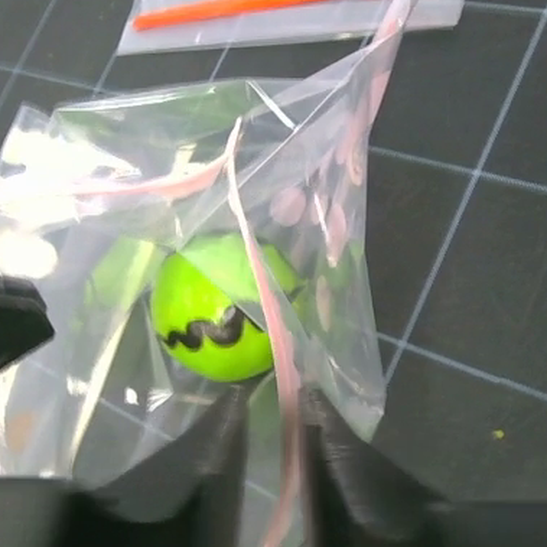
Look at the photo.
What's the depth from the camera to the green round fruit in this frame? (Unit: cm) It's roughly 27.4 cm from the lens.
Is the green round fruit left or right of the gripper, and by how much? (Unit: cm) My estimate is 3.5 cm left.
